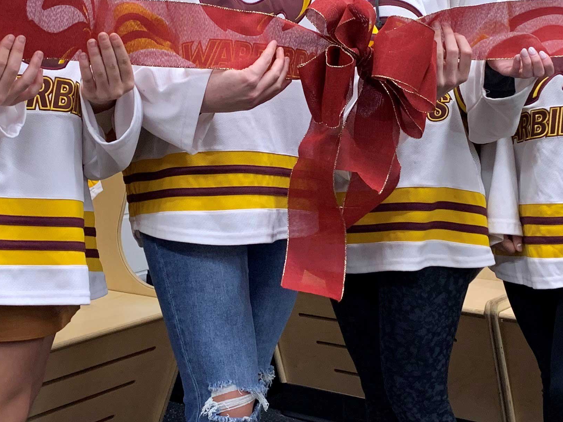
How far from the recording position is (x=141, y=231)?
66.4 inches

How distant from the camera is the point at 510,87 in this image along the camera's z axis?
181cm

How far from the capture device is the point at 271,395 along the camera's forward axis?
3618mm

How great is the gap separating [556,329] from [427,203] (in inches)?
13.1

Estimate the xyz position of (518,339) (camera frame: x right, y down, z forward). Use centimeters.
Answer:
(68, 37, 290)

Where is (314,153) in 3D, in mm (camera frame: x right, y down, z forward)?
(54, -95, 1619)

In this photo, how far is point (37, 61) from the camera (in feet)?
4.65

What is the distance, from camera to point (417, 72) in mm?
1643

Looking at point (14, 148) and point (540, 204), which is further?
point (540, 204)

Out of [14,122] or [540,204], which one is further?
[540,204]

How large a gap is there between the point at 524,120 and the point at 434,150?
0.18 m

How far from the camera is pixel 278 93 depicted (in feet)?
5.28

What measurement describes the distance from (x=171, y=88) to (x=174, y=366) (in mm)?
1609

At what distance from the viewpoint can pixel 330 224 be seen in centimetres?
162

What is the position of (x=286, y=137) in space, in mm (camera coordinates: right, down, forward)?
(9, -129, 1721)

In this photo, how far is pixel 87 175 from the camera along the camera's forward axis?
5.49ft

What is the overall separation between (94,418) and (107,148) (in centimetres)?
146

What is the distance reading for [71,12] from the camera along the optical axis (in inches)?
57.9

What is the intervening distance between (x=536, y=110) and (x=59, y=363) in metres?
1.49

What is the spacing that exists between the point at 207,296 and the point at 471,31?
2.11ft
